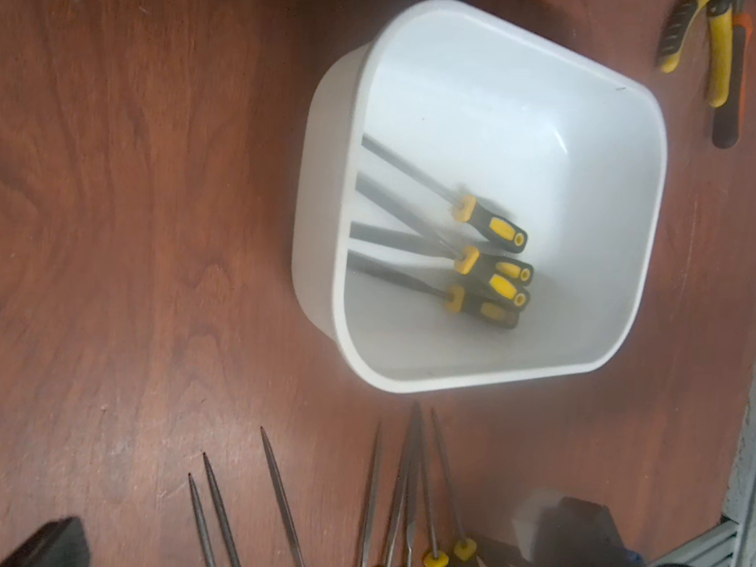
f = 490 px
| the white storage box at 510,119 left or right of hand | Right |
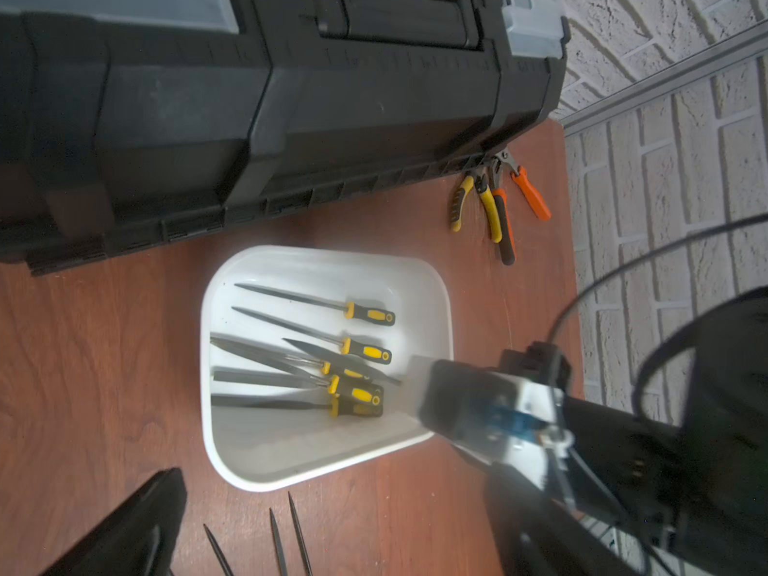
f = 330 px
| the white storage box at 268,449 left or right of hand | Left |
